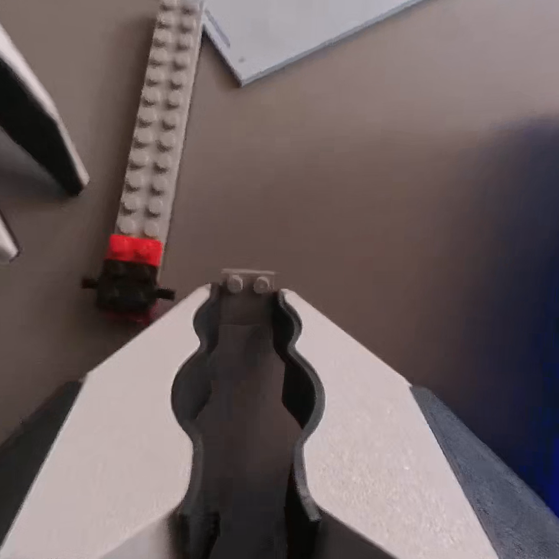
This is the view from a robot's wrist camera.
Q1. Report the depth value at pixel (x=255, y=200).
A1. roughly 16.9 cm

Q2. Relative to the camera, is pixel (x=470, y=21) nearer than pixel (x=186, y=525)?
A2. no

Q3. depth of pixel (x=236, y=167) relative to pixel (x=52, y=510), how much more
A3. roughly 10.8 cm

